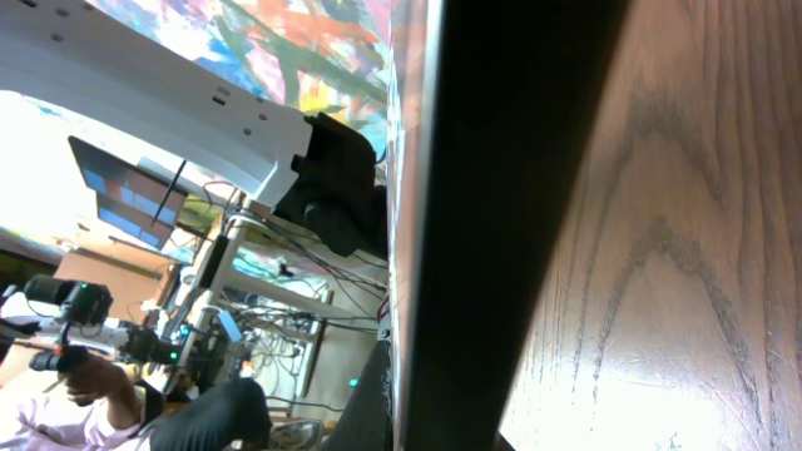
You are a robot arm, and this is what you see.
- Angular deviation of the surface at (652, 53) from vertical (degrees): 90°
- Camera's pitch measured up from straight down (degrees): 61°
